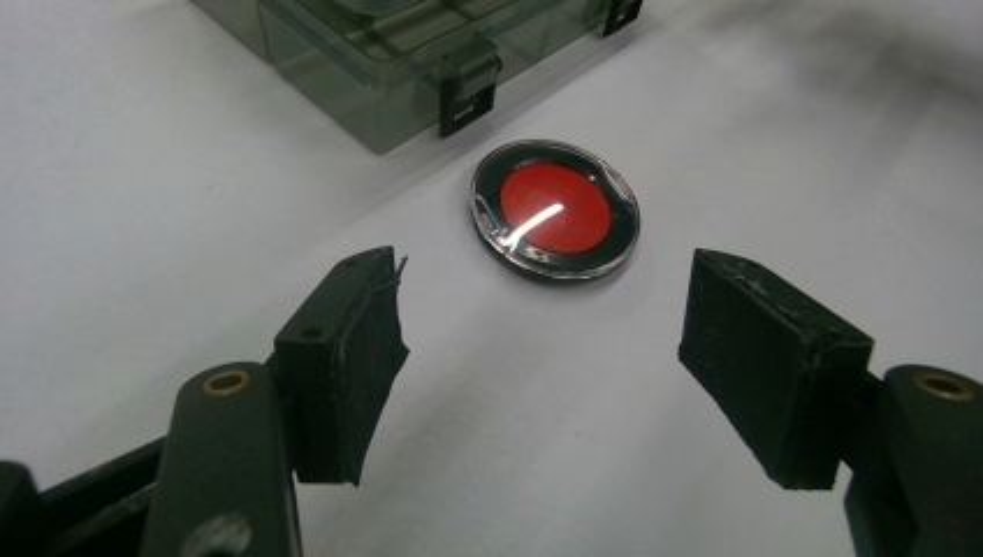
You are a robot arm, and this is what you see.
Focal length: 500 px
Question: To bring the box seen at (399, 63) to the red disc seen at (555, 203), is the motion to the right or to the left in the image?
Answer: right

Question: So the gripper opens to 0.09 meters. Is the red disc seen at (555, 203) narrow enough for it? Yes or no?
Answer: yes

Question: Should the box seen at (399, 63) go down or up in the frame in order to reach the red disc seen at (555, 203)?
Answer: down

